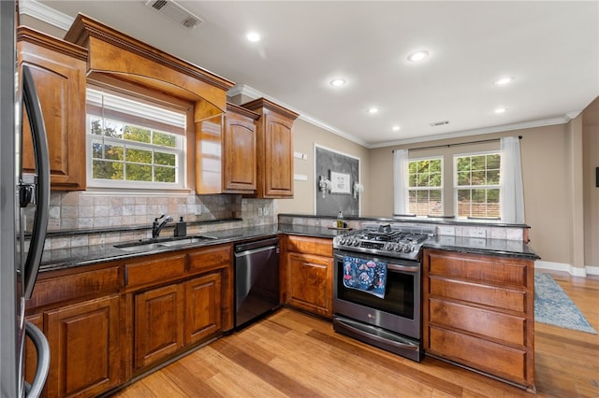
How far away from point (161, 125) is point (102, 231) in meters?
1.20

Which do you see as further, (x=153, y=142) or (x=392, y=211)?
(x=392, y=211)

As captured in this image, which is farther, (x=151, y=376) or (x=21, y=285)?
(x=151, y=376)

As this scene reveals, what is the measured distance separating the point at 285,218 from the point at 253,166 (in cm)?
97

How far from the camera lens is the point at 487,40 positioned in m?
2.37

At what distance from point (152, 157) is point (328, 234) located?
1.98m

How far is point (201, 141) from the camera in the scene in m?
2.88

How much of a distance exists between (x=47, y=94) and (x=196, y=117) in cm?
135

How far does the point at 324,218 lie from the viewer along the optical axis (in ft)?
11.1

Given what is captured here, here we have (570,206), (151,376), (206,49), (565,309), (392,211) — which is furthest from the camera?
(392,211)

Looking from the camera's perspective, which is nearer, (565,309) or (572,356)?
(572,356)

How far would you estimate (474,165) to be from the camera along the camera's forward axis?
5387 millimetres

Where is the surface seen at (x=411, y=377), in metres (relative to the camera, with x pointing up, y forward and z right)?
(-1.30, 1.90, 0.81)

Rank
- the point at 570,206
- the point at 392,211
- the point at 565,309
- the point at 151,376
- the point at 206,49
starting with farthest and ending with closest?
the point at 392,211 → the point at 570,206 → the point at 565,309 → the point at 206,49 → the point at 151,376

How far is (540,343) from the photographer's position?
233 centimetres

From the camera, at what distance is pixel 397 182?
20.2 feet

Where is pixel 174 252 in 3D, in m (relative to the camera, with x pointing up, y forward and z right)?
(-0.41, 2.00, -0.95)

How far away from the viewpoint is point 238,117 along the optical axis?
298cm

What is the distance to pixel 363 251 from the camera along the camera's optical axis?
2309 millimetres

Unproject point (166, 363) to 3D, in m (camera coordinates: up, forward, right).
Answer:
(-1.27, 2.01, -1.02)

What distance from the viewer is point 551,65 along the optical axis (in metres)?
2.80

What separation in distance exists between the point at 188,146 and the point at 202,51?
37.9 inches

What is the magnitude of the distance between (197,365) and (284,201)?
7.86 ft
